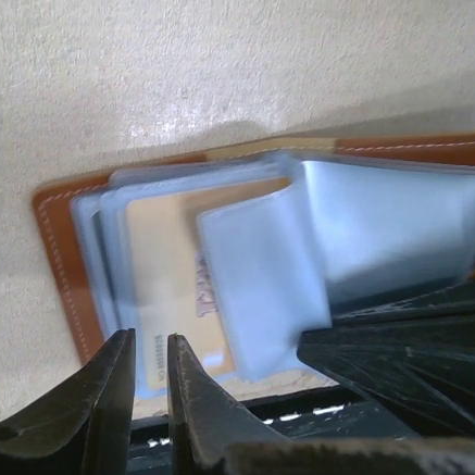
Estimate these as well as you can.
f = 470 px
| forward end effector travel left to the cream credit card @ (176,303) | 2.5 cm |
